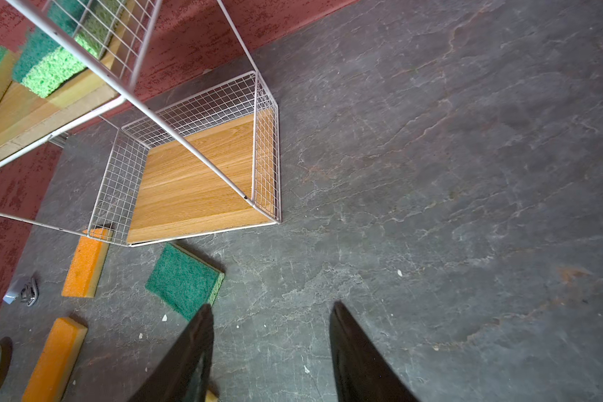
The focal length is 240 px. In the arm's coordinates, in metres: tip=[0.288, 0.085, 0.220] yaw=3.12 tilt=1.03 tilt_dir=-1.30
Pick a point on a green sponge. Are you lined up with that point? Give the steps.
Green sponge: at (184, 280)
Where the gripper would land if lowered straight down: (350, 319)
Error right in the image ≈ -0.217 m
Error up in the image ≈ 0.048 m
Image right, in the arm's axes = (cos(yaw), sin(yaw)) = (cos(3.12), sin(3.12)) = (-1.000, 0.022)
Image up, in the arm's axes = (-sin(yaw), cos(yaw)) = (-0.022, -1.000)
Move = error right × image right + error up × image up = -0.217 × (-1.000, 0.022) + 0.048 × (-0.022, -1.000) = (0.216, -0.053) m
Target = tip + move = (0.288, 0.085) + (0.216, -0.053) = (0.504, 0.032) m
Distance to move = √(0.216² + (-0.053)²) = 0.222 m
Lined up (within 0.02 m)? 0.222 ≥ 0.02, so no
